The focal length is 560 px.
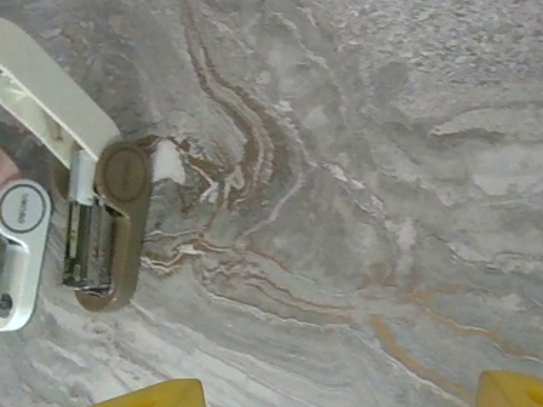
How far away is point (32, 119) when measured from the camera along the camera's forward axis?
21.0 cm

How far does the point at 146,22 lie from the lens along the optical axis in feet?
0.804

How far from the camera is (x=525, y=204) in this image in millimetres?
151

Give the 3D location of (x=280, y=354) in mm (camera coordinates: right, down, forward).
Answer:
(3, 50, 187)

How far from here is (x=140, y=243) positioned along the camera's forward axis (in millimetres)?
225

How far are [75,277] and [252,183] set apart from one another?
0.076m

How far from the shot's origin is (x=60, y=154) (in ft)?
0.723

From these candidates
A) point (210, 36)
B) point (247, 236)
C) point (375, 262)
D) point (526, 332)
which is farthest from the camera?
point (210, 36)

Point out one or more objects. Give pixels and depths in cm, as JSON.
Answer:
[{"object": "marbled table", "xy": [519, 133], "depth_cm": 15.4}, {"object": "brownish-grey strip", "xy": [106, 229], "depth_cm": 21.8}]

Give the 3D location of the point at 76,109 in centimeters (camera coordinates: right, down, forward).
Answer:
(-6.7, -3.3, 20.2)

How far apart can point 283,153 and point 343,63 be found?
0.037m

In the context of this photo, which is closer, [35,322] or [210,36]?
[210,36]

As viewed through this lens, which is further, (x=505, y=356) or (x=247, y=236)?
(x=247, y=236)

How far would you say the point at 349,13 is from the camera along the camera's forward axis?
191 millimetres

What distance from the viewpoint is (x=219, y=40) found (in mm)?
221

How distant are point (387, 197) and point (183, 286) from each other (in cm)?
8.6

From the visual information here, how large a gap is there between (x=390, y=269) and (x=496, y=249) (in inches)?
1.29

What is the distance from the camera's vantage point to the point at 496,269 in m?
0.153
